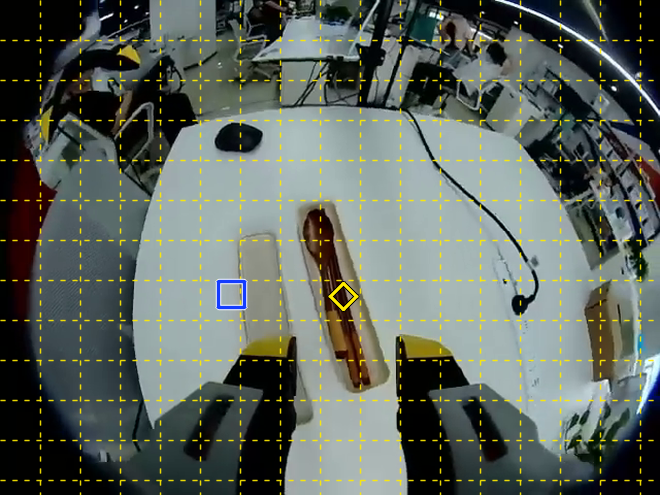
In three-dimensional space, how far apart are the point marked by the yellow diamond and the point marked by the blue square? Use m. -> 0.136
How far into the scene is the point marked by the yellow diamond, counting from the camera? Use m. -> 0.244
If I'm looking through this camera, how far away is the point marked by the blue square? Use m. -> 0.235
